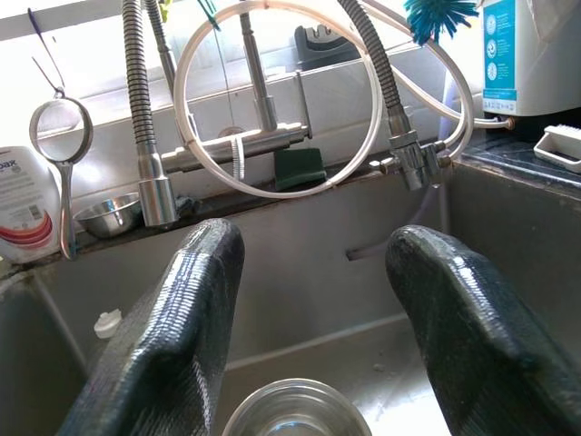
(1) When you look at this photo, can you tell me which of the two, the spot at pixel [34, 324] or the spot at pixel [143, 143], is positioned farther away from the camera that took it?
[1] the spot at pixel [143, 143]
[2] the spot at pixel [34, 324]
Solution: 2
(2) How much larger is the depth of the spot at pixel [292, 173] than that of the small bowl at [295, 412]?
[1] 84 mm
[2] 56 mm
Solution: 1
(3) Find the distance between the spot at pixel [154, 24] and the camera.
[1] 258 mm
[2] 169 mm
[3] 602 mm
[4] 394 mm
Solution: 4
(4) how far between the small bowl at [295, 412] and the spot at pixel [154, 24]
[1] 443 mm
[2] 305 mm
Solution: 1
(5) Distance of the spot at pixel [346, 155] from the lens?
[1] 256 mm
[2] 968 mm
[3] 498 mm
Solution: 3
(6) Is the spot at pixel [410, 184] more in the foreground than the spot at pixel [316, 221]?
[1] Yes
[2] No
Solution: 1
